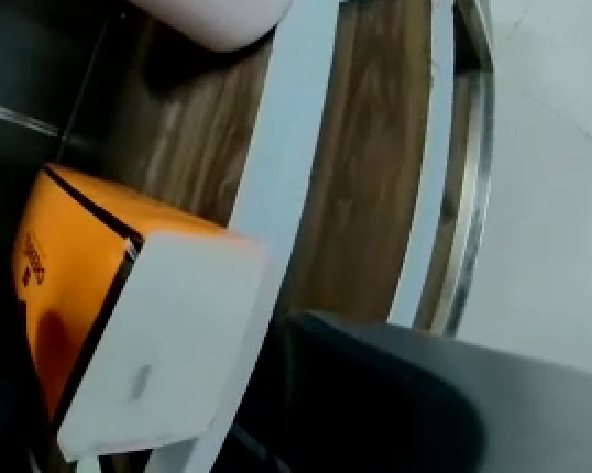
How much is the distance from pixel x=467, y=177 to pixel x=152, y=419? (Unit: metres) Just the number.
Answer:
0.709
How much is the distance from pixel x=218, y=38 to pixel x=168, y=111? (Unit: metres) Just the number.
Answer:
0.082
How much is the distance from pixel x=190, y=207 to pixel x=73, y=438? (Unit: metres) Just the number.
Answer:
0.133
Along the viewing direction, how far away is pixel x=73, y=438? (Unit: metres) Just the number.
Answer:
0.088
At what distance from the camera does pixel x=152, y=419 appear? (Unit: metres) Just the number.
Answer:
0.109
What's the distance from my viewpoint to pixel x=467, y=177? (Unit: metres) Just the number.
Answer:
0.679
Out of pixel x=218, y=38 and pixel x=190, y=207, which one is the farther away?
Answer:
pixel x=190, y=207
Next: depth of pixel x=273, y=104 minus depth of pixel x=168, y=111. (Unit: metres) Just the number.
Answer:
-0.052
